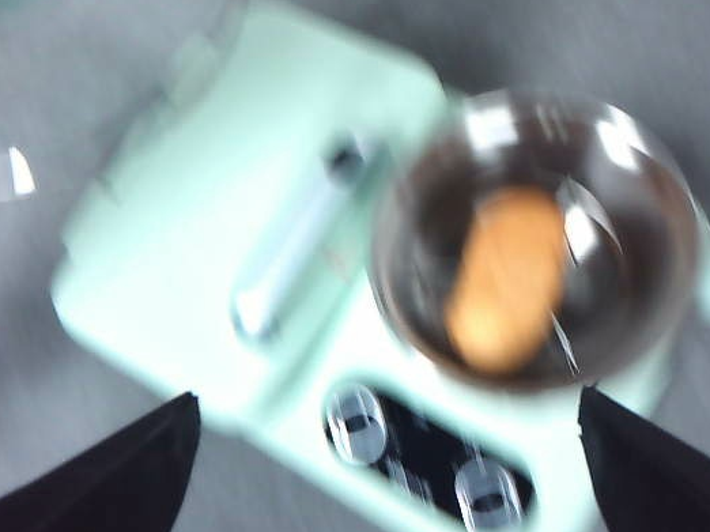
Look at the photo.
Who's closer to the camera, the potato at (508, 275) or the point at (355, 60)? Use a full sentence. Of the potato at (508, 275) and the point at (355, 60), the lower depth value goes to the potato at (508, 275).
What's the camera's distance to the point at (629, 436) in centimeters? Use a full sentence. From where the picture was taken, the point at (629, 436) is about 9.8 centimetres away.
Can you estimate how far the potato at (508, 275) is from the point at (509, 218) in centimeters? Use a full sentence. Measured in 3D, the distance from the point at (509, 218) to the potato at (508, 275) is 2.9 centimetres.
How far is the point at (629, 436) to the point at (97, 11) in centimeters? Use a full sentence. The point at (629, 436) and the point at (97, 11) are 58.8 centimetres apart.
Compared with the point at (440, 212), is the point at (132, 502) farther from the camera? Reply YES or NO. NO
